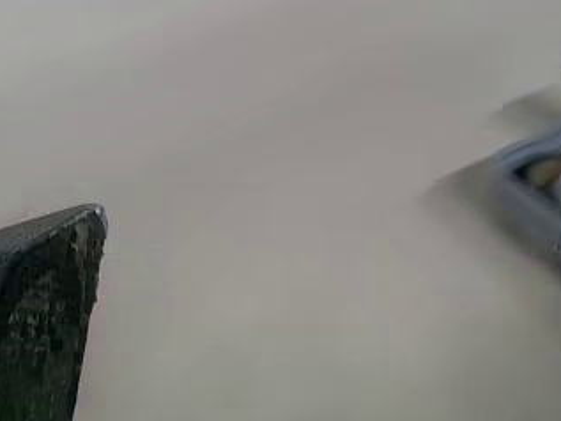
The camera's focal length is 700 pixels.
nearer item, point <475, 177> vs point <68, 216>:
point <68, 216>
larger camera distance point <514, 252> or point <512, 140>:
point <512, 140>
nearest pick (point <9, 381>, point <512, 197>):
point <9, 381>
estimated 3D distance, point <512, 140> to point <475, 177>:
3.7 cm
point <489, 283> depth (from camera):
23.8 cm
